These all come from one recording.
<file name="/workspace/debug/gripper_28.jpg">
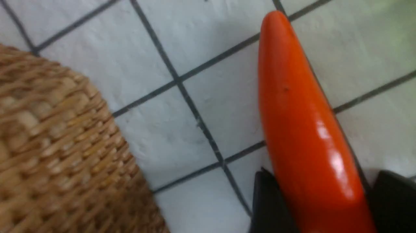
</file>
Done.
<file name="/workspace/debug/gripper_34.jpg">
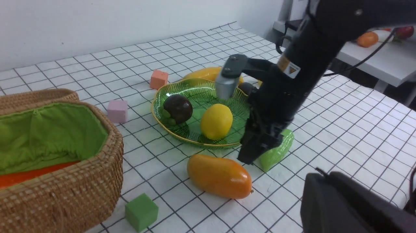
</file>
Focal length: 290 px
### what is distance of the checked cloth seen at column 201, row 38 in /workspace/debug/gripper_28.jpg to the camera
118 mm

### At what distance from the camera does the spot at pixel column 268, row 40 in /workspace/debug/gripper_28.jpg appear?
98 mm

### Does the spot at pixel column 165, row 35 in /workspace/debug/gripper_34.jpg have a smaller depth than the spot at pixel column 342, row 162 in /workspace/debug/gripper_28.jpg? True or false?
false

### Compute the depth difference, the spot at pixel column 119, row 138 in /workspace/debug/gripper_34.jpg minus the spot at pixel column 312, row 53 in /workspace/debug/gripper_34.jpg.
74 mm

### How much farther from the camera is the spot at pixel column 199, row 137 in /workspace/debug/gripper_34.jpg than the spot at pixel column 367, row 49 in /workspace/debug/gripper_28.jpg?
520 mm

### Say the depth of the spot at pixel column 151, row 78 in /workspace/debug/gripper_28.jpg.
124 mm

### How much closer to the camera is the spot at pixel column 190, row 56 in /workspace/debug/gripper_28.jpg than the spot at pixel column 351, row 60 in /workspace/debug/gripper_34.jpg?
1166 mm

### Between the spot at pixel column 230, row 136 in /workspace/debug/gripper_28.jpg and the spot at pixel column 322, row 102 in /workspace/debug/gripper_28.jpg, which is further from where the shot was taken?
the spot at pixel column 230, row 136 in /workspace/debug/gripper_28.jpg

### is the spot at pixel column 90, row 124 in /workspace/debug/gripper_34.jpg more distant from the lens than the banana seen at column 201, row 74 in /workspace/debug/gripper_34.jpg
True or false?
false

